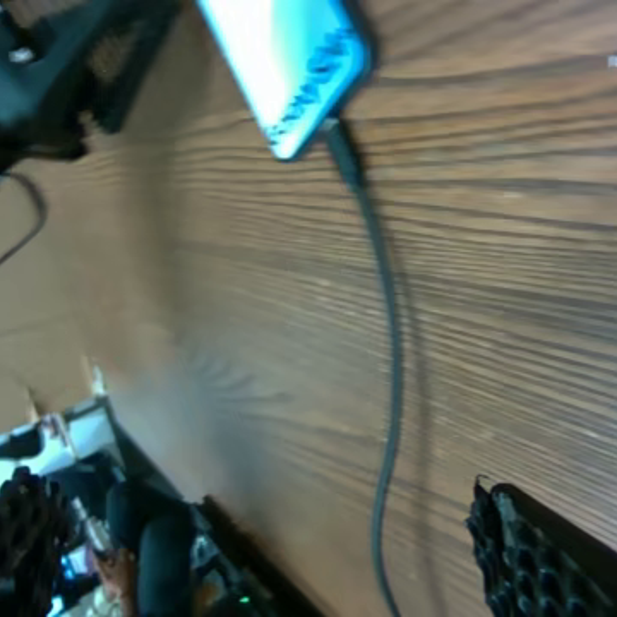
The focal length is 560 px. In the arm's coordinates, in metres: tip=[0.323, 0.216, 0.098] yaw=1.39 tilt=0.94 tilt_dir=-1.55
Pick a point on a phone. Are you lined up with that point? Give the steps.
Phone: at (293, 41)
Going straight down, the gripper lands at: (603, 304)
Gap right in the picture ~ -0.126 m
Gap up in the picture ~ 0.049 m
Picture right, in the arm's axes = (cos(yaw), sin(yaw)) = (cos(1.39), sin(1.39)) = (0.180, 0.984)
Picture up, in the arm's axes = (-sin(yaw), cos(yaw)) = (-0.984, 0.180)
Move = gap right * picture right + gap up * picture up = -0.126 * (0.180, 0.984) + 0.049 * (-0.984, 0.180) = (-0.071, -0.115) m
Target = tip + move = (0.323, 0.216) + (-0.071, -0.115) = (0.252, 0.101) m
Distance to move = sqrt((-0.071)**2 + (-0.115)**2) = 0.135 m
Lined up (within 0.02 m)? 0.135 >= 0.02, so no
